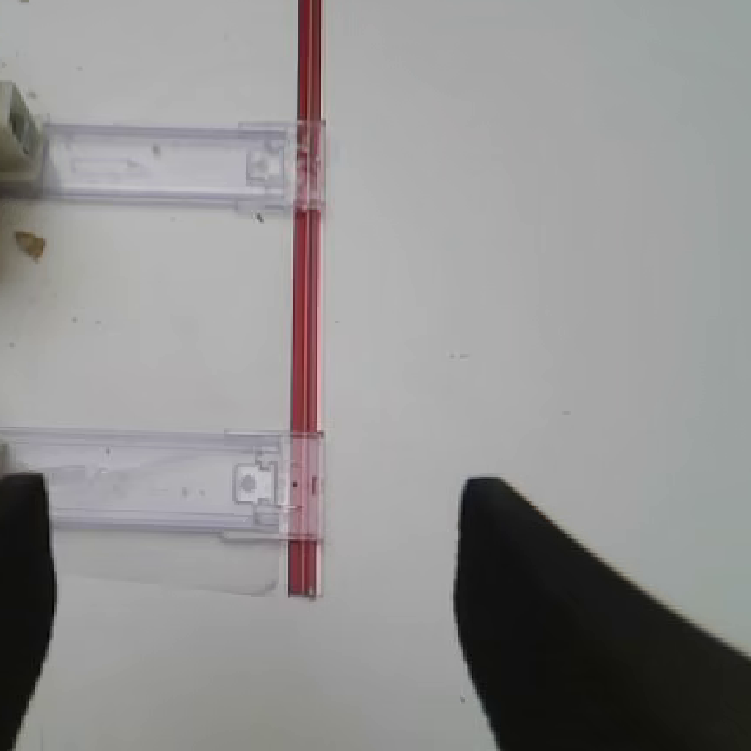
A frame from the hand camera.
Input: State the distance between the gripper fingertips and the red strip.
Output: Approx. 7.3 in
